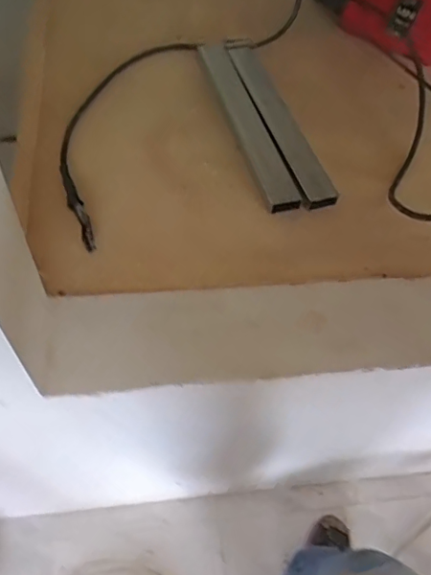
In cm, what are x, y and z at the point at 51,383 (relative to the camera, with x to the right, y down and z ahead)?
(-19.5, 11.4, 63.1)

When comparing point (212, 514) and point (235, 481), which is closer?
point (235, 481)

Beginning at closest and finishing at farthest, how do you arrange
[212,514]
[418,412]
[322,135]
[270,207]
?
1. [270,207]
2. [322,135]
3. [418,412]
4. [212,514]

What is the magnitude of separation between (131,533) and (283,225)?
892 mm

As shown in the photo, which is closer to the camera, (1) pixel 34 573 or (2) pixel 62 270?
(2) pixel 62 270

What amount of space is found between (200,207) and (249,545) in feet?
2.974

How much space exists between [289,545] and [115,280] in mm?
930

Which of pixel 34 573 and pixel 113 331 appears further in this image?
pixel 34 573

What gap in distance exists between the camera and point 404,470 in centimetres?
145.7

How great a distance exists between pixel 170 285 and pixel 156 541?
82.4 cm

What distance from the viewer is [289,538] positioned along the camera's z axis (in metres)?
1.343

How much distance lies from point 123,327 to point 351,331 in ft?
1.005

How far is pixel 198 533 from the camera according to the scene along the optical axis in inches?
52.04

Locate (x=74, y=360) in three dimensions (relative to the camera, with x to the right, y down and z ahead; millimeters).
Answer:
(-176, 91, 662)

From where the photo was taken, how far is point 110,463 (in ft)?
3.322

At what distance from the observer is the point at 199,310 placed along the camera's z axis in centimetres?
71.4

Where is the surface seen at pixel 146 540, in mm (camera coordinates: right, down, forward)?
(-169, 614, 1301)

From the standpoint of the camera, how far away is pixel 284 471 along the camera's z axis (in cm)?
118.5

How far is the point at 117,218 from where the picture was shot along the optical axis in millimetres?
806

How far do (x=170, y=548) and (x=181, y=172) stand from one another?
0.925m

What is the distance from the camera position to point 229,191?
0.868 metres

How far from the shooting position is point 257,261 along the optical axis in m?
0.812

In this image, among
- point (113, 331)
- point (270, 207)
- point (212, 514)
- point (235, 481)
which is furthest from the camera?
point (212, 514)
